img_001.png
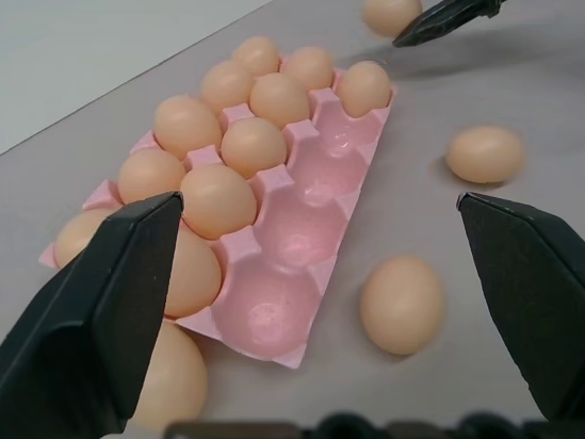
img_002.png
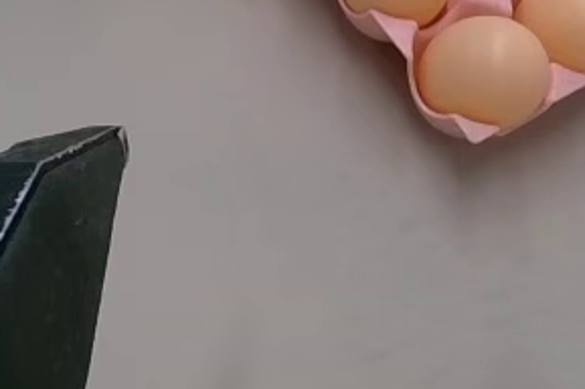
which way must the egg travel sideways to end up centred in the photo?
left
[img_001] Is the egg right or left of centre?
right
